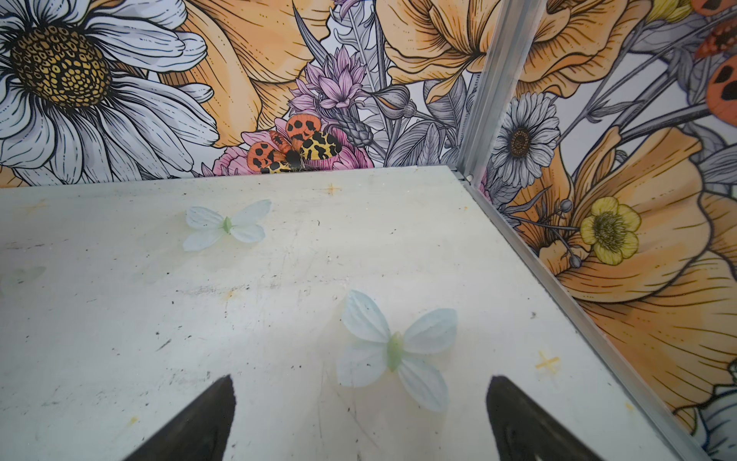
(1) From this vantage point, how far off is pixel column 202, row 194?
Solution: Approx. 357 mm.
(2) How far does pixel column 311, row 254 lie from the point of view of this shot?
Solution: Approx. 284 mm.
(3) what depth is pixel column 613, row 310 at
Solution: Approx. 272 mm.
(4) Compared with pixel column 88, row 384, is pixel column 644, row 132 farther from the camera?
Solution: Yes.
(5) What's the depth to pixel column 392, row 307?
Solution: Approx. 241 mm.
